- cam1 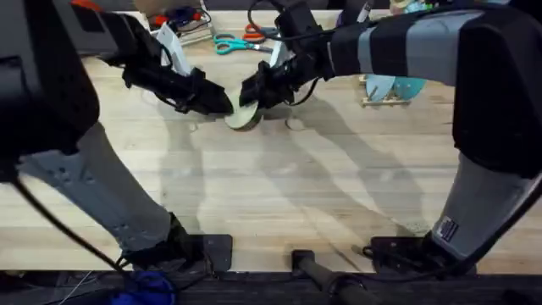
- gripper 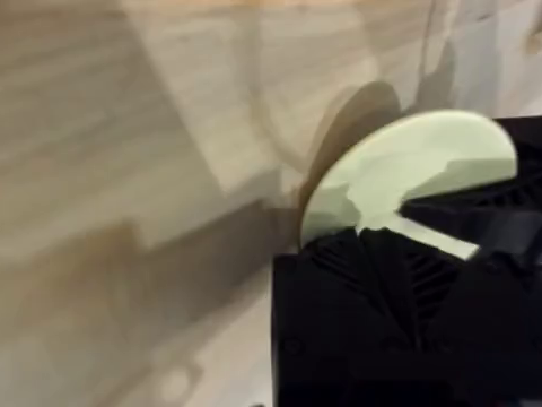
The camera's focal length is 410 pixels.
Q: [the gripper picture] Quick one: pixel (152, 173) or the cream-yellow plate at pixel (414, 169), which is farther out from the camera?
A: The cream-yellow plate at pixel (414, 169) lies farther out.
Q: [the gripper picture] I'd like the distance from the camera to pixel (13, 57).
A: About 8 cm.
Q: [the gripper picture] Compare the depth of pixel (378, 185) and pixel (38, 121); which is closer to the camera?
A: Looks like pixel (38, 121).
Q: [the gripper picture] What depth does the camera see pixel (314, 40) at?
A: Pixel (314, 40) sits about 15 cm away.
